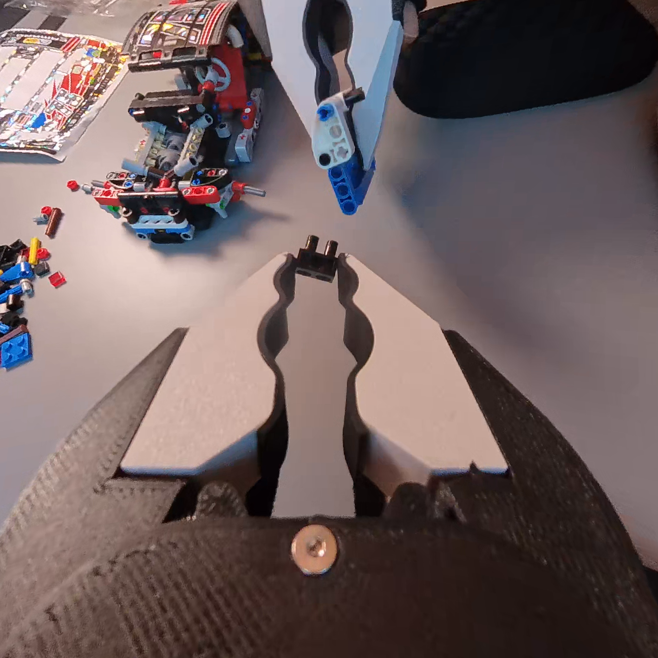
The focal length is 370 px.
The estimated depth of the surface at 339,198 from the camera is 6 inches.
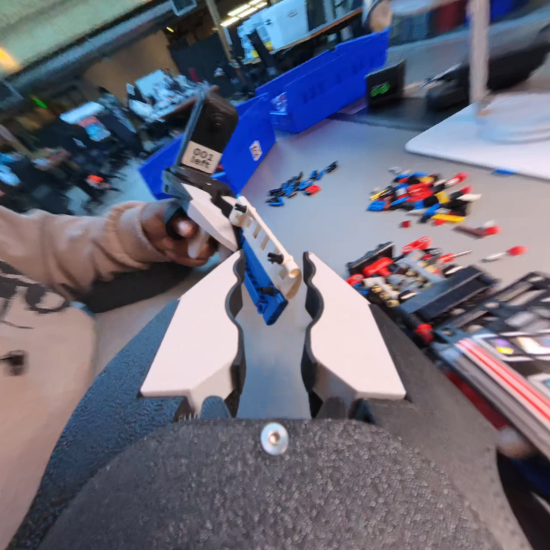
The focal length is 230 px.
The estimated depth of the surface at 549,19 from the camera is 93 inches.
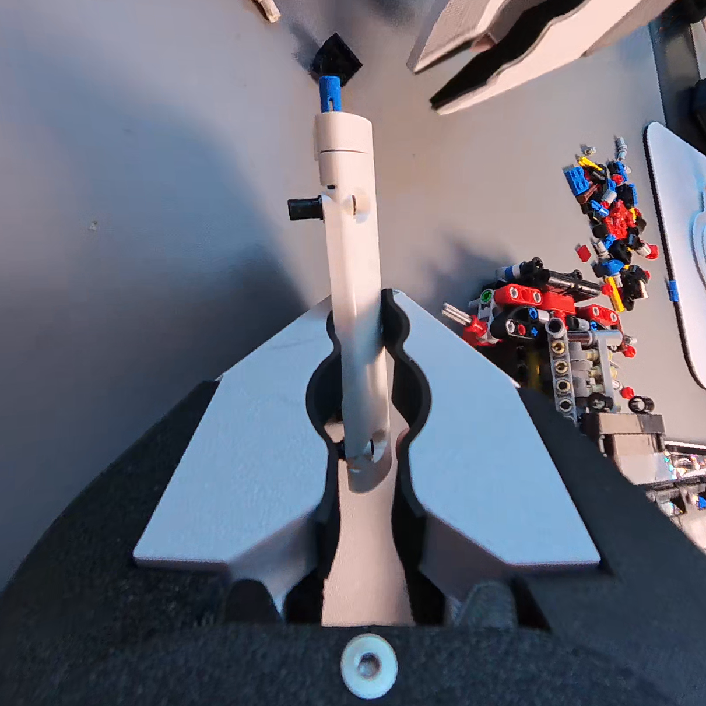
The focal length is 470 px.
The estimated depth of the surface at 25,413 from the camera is 5 inches.
